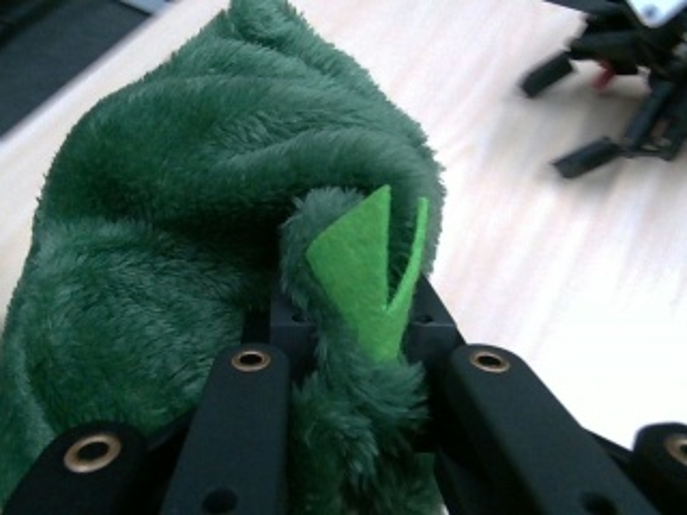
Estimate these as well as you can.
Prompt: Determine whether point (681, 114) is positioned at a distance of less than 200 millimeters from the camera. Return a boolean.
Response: False

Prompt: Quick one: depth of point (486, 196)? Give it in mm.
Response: About 367 millimeters

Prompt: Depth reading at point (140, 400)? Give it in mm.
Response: About 85 millimeters

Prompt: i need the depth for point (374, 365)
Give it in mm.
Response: About 78 millimeters

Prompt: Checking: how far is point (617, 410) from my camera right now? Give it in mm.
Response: About 291 millimeters

